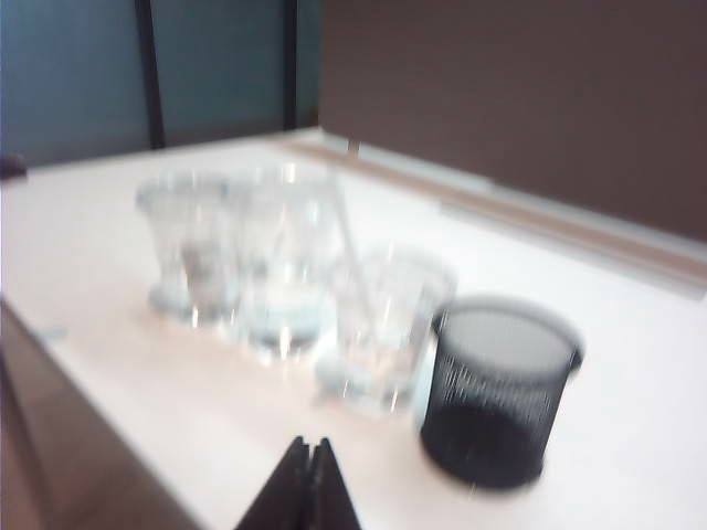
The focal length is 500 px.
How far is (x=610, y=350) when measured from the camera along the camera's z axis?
1.534 ft

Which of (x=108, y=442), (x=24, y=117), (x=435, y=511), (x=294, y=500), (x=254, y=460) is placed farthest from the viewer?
(x=24, y=117)

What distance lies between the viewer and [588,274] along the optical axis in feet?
2.002

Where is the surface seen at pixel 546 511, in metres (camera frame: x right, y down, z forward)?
(0.113, 0.150, 0.305)

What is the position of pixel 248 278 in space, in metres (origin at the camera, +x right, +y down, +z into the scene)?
(-0.087, 0.012, 0.392)

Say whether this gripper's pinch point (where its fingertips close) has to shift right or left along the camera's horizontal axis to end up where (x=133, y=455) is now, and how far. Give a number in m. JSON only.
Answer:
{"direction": "left", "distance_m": 0.140}

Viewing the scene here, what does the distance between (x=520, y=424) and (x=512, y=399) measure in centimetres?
2.5

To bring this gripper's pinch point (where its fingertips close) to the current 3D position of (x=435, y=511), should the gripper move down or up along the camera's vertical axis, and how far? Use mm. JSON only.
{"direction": "down", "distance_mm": 111}

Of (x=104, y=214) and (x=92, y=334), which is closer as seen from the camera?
(x=92, y=334)

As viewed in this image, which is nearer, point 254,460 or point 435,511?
point 435,511

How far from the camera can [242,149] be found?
3.365 ft

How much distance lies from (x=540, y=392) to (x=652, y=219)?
55.3 cm

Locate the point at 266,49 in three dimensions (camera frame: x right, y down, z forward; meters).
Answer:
(-0.609, -1.403, 3.301)

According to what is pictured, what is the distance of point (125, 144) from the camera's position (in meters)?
2.880

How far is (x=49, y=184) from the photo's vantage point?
0.773m

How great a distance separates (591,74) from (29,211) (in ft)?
2.588

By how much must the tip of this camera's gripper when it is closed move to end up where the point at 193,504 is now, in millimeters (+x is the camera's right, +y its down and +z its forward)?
(-89, 104, 201)

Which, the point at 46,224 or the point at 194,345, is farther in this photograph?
the point at 46,224

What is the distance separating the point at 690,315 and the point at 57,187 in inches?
33.79

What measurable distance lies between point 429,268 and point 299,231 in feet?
0.318

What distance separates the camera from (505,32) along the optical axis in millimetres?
763

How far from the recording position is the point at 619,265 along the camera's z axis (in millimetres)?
638

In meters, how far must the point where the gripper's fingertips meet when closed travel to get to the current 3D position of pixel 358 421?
0.280

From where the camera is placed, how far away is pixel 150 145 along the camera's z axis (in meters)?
2.983

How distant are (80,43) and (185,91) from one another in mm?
600

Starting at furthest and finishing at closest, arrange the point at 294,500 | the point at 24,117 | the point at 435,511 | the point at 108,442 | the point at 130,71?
the point at 130,71 → the point at 24,117 → the point at 108,442 → the point at 435,511 → the point at 294,500

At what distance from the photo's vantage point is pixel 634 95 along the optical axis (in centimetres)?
67.6
